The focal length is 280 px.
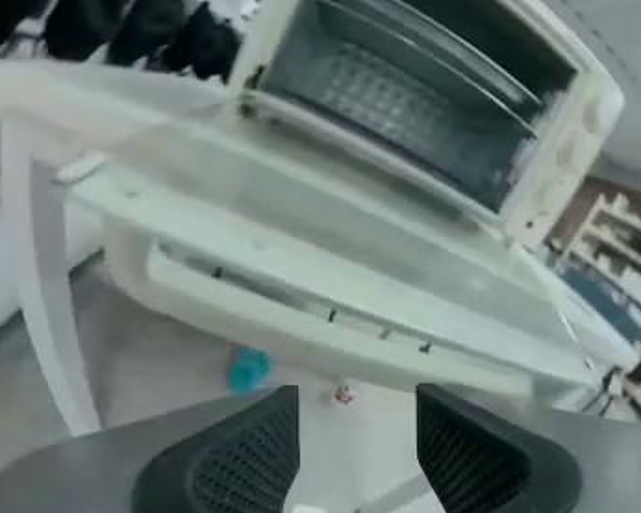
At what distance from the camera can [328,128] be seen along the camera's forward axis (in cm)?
26.6

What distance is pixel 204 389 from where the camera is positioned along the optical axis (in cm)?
79.3

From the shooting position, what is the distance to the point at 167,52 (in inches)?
29.30

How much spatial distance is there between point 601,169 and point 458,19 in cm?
580.1

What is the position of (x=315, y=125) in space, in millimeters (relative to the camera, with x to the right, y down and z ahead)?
(-6, -132, 265)

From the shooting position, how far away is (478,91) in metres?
0.259

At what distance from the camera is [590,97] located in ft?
0.721

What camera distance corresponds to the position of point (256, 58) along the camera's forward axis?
241 mm

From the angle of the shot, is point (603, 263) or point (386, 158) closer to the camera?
point (386, 158)

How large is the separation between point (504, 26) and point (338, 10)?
188 mm

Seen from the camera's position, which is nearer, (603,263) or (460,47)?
(460,47)

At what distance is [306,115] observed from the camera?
26.5cm

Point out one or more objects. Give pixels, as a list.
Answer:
- oven (419, 76)

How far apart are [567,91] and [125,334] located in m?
1.154

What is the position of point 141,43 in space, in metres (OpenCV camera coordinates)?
(-0.452, -0.513, 0.533)

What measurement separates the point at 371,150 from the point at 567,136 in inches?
9.77

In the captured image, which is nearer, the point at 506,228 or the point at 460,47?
the point at 460,47

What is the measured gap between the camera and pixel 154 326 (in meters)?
0.855
